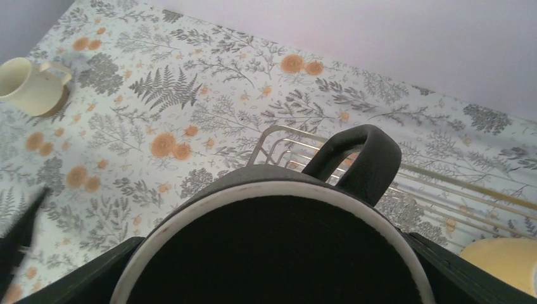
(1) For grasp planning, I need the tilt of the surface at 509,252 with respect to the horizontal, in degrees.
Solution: 81°
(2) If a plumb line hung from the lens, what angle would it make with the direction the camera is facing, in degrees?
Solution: 24°
